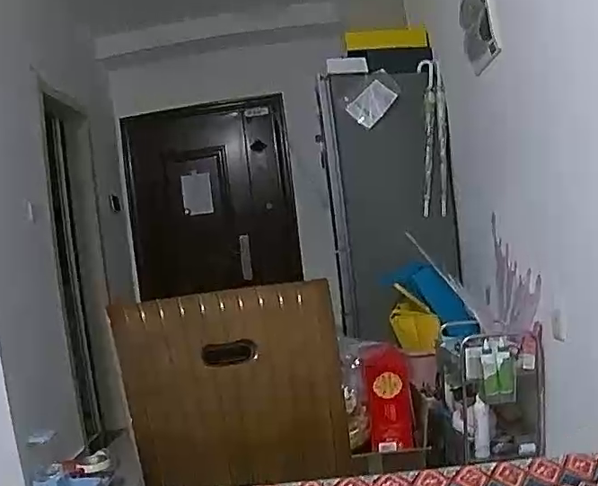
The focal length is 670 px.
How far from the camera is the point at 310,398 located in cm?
113.2

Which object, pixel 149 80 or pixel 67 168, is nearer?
pixel 67 168

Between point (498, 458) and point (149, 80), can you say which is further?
point (149, 80)

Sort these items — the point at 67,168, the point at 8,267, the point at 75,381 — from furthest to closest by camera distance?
the point at 67,168 > the point at 75,381 > the point at 8,267

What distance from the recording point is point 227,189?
488.7cm

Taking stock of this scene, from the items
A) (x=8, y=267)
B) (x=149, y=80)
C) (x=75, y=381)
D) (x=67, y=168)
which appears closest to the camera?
(x=8, y=267)

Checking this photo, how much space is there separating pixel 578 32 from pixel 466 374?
1039mm

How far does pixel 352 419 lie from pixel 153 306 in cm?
85.3

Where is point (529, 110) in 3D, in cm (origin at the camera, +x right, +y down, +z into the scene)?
(67.0, -42.4, 188.9)

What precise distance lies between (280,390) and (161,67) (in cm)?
411.5

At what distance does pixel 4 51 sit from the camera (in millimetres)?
2970

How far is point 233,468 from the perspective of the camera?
1078 millimetres

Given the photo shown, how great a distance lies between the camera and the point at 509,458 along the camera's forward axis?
1.900 meters

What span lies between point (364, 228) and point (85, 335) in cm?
172.9

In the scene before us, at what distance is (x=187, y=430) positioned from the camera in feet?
3.529

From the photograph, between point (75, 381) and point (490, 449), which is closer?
point (490, 449)

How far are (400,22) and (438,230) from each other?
1.404 m

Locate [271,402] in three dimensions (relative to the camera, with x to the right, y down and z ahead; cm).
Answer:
(-4.7, 27.2, 111.6)

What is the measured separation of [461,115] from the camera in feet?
8.863

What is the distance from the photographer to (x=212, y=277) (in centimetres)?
486.2

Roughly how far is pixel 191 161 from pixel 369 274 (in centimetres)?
228.5

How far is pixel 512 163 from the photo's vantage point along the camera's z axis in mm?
2112

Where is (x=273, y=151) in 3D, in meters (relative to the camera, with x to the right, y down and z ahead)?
(-0.181, -0.678, 4.884)
